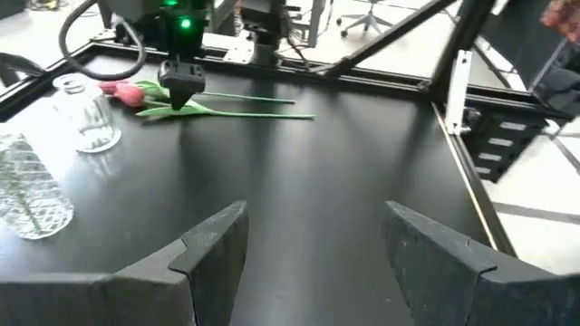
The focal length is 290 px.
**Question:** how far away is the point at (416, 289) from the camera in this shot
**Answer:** 8 cm

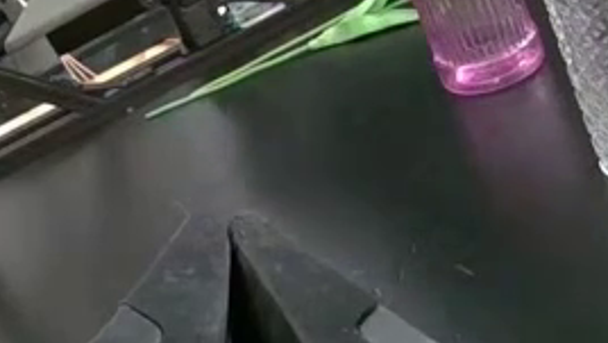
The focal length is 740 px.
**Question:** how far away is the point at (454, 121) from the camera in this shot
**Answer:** 47 cm

